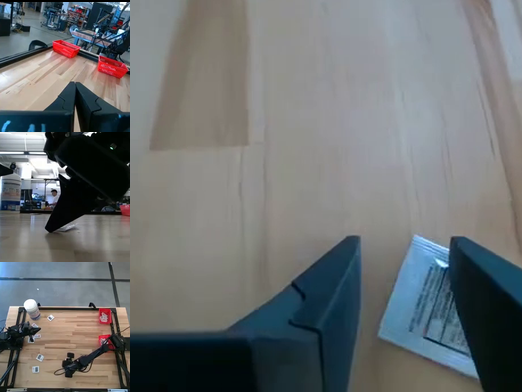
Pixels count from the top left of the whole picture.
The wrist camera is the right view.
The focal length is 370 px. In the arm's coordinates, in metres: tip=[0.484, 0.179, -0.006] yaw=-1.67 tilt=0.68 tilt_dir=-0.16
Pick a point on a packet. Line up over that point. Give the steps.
Packet: at (428, 307)
Going straight down, the gripper lands at: (407, 250)
Error right in the picture ~ 0.006 m
Error up in the picture ~ -0.016 m
Picture right, in the arm's axes = (cos(yaw), sin(yaw)) = (cos(-1.67), sin(-1.67)) = (-0.099, -0.995)
Picture up, in the arm's axes = (-sin(yaw), cos(yaw)) = (0.995, -0.099)
Move = error right * picture right + error up * picture up = 0.006 * (-0.099, -0.995) + (-0.016) * (0.995, -0.099) = (-0.017, -0.004) m
Goal = tip + move = (0.484, 0.179) + (-0.017, -0.004) = (0.467, 0.175) m
Length of the move = sqrt((-0.017)**2 + (-0.004)**2) = 0.017 m
Lined up already (within 0.02 m)? 0.017 < 0.02, so yes
